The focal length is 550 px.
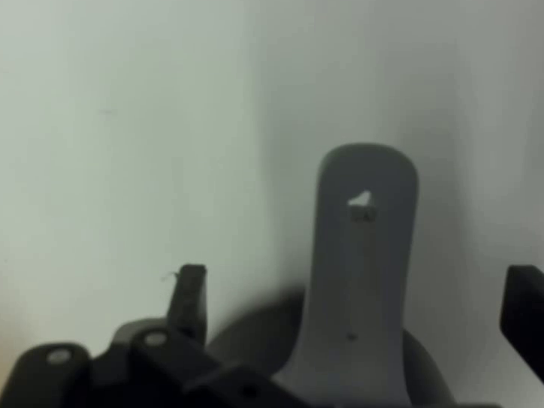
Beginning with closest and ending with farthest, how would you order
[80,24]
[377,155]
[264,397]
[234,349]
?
[264,397]
[377,155]
[80,24]
[234,349]

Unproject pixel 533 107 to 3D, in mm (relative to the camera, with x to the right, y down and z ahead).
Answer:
(92, -34, 201)

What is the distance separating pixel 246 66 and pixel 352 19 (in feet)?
0.13

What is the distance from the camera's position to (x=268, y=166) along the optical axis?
8.13 inches

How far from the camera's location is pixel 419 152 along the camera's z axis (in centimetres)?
20.6

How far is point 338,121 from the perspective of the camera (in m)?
0.20

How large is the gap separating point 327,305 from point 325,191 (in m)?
0.03

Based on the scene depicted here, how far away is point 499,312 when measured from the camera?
231 mm

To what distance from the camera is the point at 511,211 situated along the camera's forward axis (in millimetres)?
216

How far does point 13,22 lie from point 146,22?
0.150 feet

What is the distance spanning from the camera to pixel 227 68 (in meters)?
0.19

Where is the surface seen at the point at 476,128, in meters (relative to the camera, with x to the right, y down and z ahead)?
(0.073, -0.027, 0.203)

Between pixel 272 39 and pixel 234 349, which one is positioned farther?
pixel 234 349

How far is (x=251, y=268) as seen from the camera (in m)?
0.22

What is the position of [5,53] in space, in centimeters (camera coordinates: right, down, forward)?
(-9.3, -5.3, 18.9)

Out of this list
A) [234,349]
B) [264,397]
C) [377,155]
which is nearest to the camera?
[264,397]

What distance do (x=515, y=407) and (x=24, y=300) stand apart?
21.8 centimetres

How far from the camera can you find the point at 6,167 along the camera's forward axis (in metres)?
0.20

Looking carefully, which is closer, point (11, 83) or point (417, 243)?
point (11, 83)

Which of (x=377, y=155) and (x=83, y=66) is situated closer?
(x=377, y=155)

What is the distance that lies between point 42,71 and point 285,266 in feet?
0.38

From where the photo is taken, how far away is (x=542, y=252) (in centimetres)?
22.2

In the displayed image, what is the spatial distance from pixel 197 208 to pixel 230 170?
0.066ft
